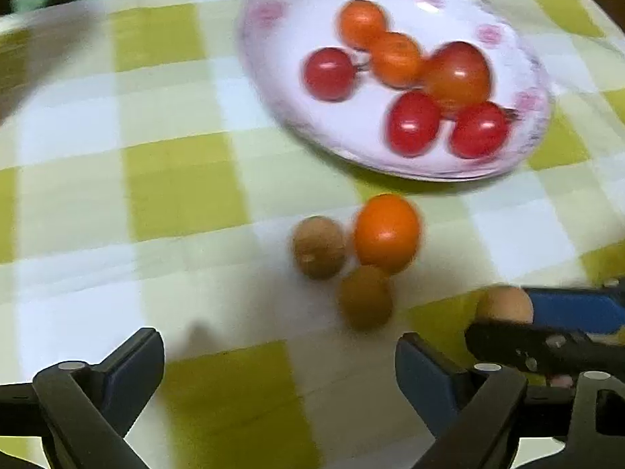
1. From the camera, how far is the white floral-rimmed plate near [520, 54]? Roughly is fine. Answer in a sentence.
It's about 27 cm away.
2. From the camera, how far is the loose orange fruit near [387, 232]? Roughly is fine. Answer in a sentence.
It's about 21 cm away.
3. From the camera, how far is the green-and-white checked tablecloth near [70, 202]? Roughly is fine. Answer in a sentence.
It's about 22 cm away.
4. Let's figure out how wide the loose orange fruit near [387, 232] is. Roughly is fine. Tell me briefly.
Somewhere near 3 cm.
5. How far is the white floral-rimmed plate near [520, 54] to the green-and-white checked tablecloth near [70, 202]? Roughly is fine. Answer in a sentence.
It's about 27 cm.
